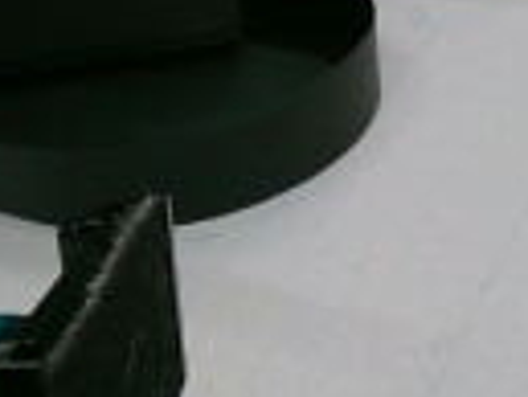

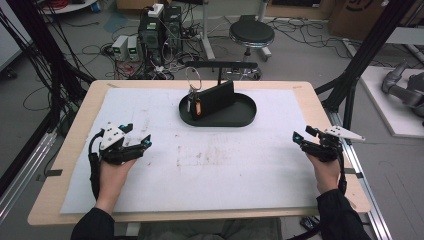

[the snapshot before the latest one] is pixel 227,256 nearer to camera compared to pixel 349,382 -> no
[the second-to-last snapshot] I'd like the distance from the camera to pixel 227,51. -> Roughly 37.7 centimetres.
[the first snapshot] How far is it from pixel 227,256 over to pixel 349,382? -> That's roughly 6.7 centimetres.
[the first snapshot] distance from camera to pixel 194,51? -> It's about 38.2 centimetres away.
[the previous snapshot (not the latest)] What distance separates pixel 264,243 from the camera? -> Its depth is about 26.3 centimetres.
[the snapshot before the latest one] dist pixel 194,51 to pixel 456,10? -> 11.0 centimetres or so.
